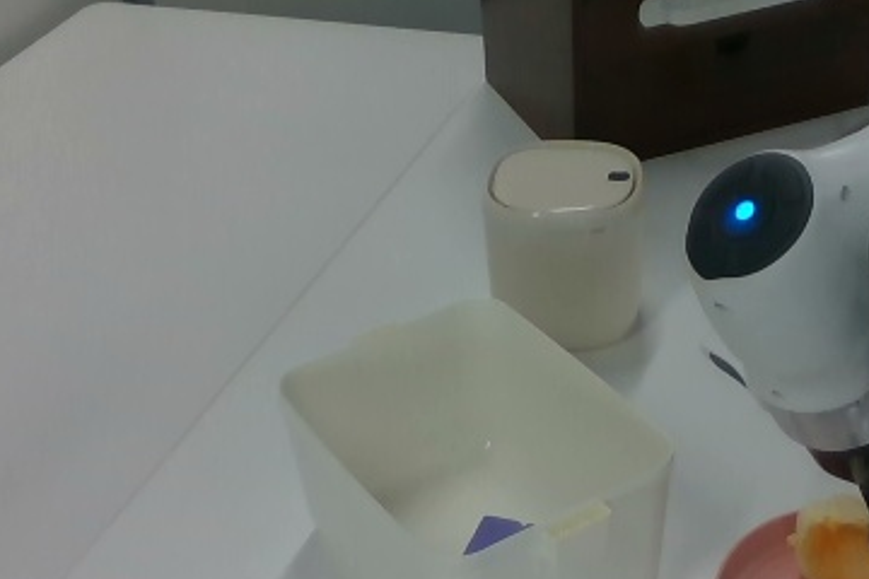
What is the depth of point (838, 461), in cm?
84.9
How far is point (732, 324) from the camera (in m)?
0.734
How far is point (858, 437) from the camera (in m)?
0.810
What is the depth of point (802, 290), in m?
0.708
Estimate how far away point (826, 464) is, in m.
0.862
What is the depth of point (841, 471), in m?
0.862
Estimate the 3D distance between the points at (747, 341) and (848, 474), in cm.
16.3
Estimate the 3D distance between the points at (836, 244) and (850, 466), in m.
0.190
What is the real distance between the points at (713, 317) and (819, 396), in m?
0.081
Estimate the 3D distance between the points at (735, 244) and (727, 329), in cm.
5.2
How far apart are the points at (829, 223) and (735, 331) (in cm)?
7.4
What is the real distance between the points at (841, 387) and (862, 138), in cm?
13.1
